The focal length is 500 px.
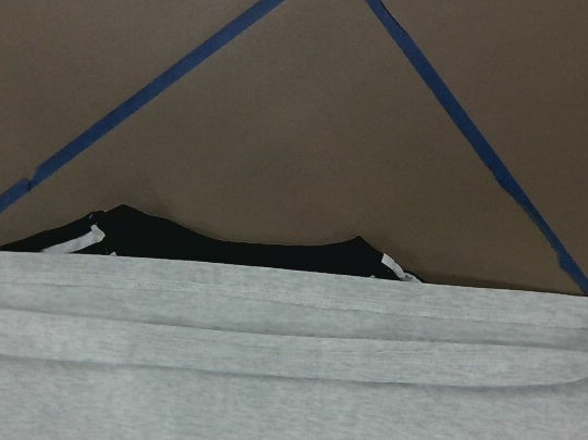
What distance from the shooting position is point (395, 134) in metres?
0.33

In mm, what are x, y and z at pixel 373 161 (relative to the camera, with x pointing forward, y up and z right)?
(333, 39, 53)

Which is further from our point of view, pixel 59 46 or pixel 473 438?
pixel 59 46

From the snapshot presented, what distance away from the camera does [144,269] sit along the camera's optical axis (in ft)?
1.12

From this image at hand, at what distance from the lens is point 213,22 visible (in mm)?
342

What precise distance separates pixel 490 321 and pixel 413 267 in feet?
0.20

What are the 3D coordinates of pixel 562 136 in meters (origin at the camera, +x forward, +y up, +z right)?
(0.322, 0.055, 0.175)

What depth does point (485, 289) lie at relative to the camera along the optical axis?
1.069 feet

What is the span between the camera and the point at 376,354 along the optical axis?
0.33m

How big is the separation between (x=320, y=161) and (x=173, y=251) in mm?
116

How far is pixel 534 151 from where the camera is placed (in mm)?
324

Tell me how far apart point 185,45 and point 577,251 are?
29.5cm

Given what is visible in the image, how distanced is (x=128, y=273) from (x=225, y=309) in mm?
69

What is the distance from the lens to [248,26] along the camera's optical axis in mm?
340

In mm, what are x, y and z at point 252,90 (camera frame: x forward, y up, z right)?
(340, 88, -28)

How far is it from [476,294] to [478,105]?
0.408 ft

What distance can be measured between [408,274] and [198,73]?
196mm

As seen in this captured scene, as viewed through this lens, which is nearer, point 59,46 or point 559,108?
point 559,108

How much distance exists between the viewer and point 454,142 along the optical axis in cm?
32.8

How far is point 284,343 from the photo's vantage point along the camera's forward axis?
33.9cm
